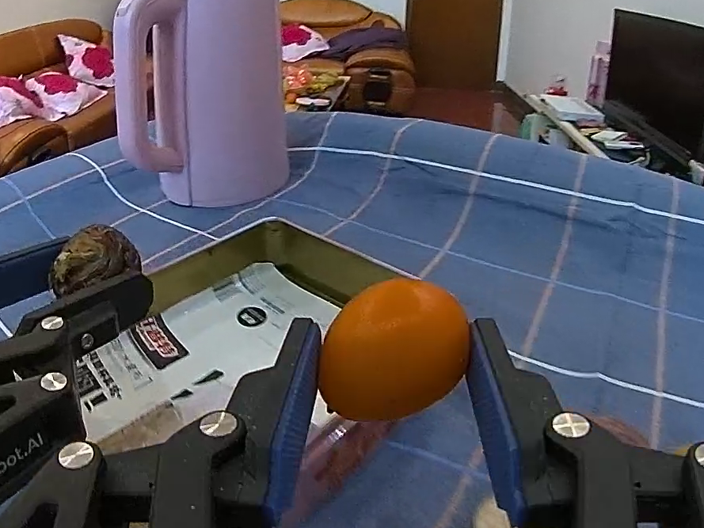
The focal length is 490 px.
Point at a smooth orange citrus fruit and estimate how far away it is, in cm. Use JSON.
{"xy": [398, 347], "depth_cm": 10.6}
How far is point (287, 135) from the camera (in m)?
0.486
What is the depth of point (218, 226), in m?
0.399
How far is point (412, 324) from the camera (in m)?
0.108
